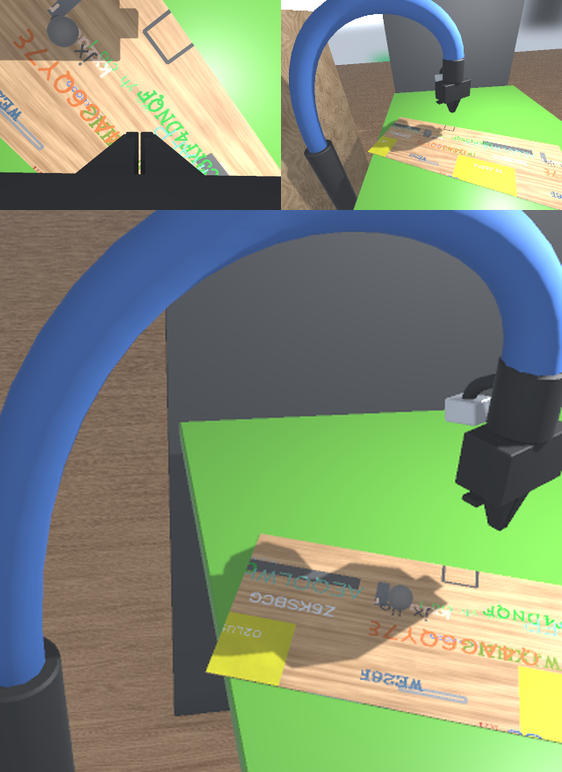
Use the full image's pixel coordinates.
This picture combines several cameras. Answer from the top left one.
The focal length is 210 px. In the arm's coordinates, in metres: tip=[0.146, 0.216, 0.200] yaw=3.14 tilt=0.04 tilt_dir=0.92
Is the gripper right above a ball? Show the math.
Ball: at (62, 31)
Where the gripper would land: (142, 83)
Offset right in the picture ≈ -0.066 m
Offset up in the picture ≈ 0.053 m
Picture right, in the arm's axes = (cos(yaw), sin(yaw)) = (cos(3.14), sin(3.14)) = (-1.000, 0.002)
Picture up, in the arm's axes = (-sin(yaw), cos(yaw)) = (-0.002, -1.000)
Move = offset right × picture right + offset up × picture up = -0.066 × (-1.000, 0.002) + 0.053 × (-0.002, -1.000) = (0.066, -0.053) m
Goal = tip + move = (0.146, 0.216) + (0.066, -0.053) = (0.212, 0.163) m
Length of the move = √(0.066² + (-0.053)²) = 0.085 m
Lined up (within 0.02 m)? 0.085 ≥ 0.02, so no
